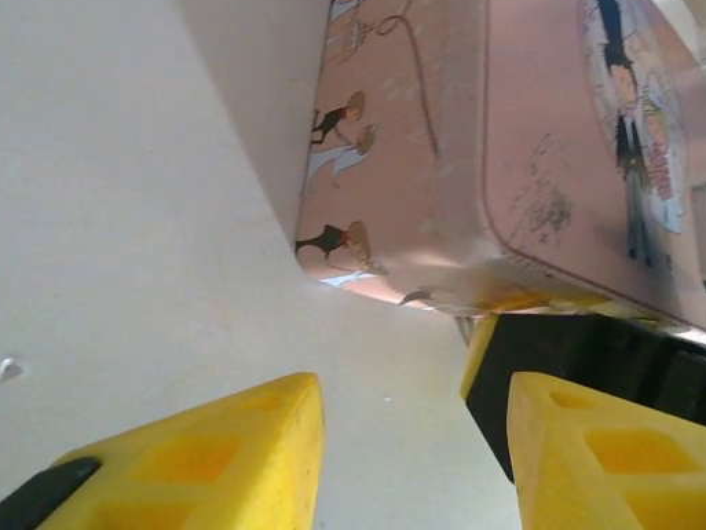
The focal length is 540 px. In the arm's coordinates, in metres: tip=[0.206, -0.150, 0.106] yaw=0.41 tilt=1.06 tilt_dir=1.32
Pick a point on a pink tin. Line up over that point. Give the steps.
Pink tin: at (544, 90)
Spot straight below the gripper: (167, 390)
Error right in the image ≈ 0.070 m
Error up in the image ≈ 0.092 m
Image right, in the arm's axes = (cos(yaw), sin(yaw)) = (cos(0.41), sin(0.41)) = (0.917, 0.399)
Image up, in the arm's axes = (-sin(yaw), cos(yaw)) = (-0.399, 0.917)
Move = error right · image right + error up · image up = 0.070 · (0.917, 0.399) + 0.092 · (-0.399, 0.917) = (0.027, 0.112) m
New position = tip + move = (0.206, -0.150) + (0.027, 0.112) = (0.233, -0.038) m
Distance to move = √(0.027² + 0.112²) = 0.115 m
Lined up to begin with (within 0.02 m)? 0.115 ≥ 0.02, so no
